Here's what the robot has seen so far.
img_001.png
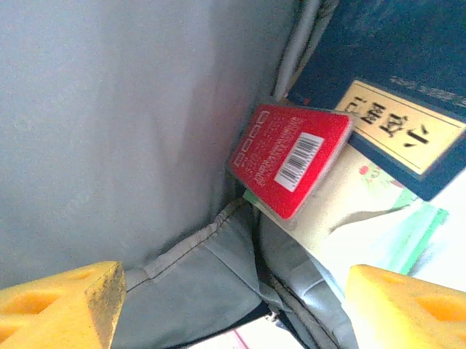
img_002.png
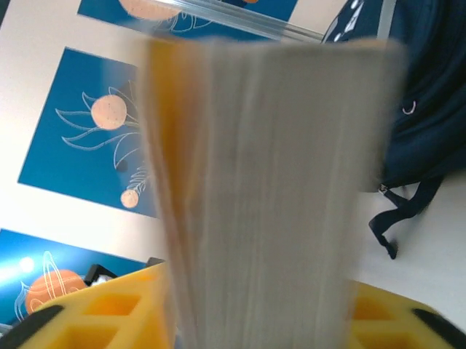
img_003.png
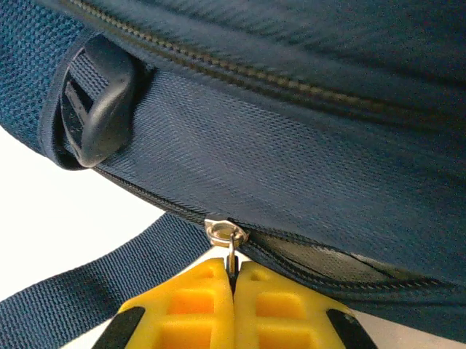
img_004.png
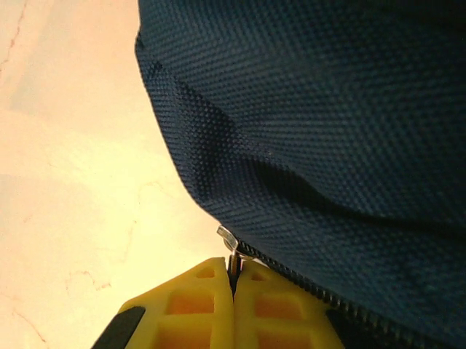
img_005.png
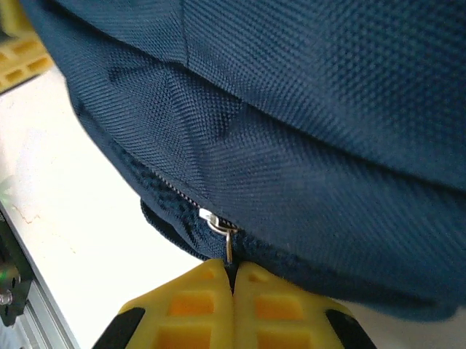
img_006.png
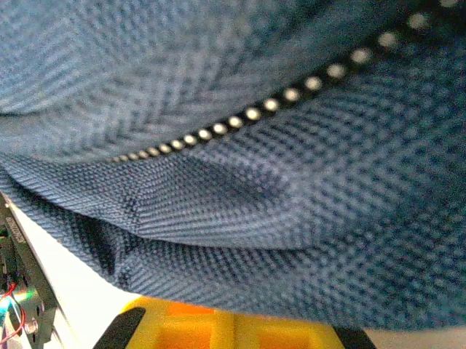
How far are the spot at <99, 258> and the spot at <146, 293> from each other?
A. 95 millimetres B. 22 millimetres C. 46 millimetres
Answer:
B
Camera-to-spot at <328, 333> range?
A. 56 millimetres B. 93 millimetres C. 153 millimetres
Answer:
A
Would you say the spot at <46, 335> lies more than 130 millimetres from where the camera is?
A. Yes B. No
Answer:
A
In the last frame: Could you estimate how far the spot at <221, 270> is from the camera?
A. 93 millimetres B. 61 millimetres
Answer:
B
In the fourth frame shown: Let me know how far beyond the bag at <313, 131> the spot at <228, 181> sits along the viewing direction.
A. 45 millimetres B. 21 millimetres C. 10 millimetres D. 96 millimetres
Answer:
B
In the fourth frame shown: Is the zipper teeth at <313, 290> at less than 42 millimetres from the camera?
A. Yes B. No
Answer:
B
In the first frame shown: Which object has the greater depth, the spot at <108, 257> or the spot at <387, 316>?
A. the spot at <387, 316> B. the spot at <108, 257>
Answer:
B
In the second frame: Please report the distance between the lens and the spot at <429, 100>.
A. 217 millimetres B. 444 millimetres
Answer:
A
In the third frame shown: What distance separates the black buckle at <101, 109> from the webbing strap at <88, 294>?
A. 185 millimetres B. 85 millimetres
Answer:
B
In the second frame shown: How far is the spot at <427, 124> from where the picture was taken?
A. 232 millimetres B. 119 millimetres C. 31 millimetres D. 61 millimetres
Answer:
A
